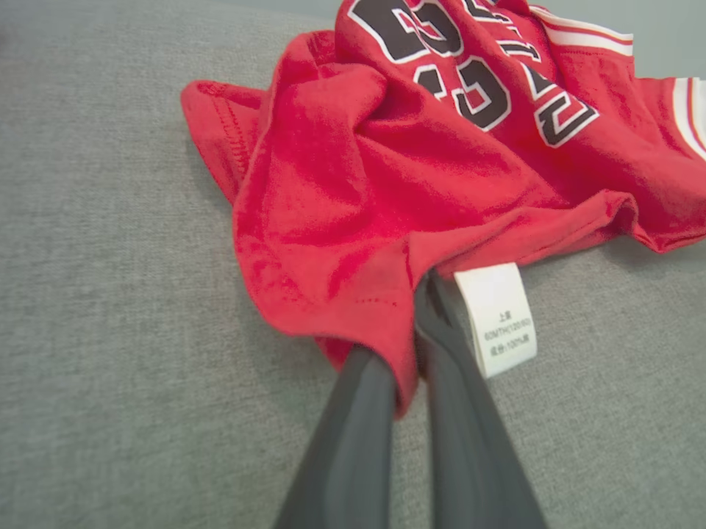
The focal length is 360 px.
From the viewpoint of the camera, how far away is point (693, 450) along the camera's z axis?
12.9 centimetres

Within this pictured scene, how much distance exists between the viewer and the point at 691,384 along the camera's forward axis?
14.3 cm

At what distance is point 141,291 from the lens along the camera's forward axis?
0.123m

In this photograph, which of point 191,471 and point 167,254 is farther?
point 167,254

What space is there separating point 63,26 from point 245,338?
207mm

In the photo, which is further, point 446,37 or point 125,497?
point 446,37

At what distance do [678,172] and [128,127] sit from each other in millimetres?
257

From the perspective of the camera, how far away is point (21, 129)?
150 millimetres

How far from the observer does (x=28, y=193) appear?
135 millimetres

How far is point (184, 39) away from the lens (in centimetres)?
21.2

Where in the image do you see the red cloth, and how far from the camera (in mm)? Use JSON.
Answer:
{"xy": [341, 220], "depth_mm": 143}

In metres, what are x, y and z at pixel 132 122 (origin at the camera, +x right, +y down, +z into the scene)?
(-0.095, -0.062, 0.163)

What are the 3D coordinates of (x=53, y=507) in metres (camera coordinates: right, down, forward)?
(-0.072, 0.059, 0.092)

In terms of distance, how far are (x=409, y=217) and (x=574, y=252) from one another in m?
0.093

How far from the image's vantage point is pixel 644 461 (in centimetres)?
12.4

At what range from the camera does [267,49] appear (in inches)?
8.84

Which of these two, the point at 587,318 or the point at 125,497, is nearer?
the point at 125,497

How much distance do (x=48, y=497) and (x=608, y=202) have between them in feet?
0.754
